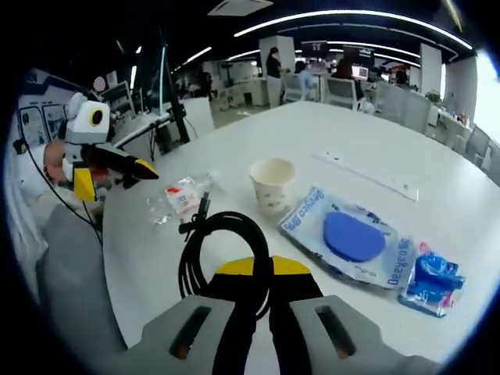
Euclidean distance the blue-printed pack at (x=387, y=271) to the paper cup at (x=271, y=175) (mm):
235
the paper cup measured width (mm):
57
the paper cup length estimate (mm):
87
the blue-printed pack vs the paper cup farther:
paper cup
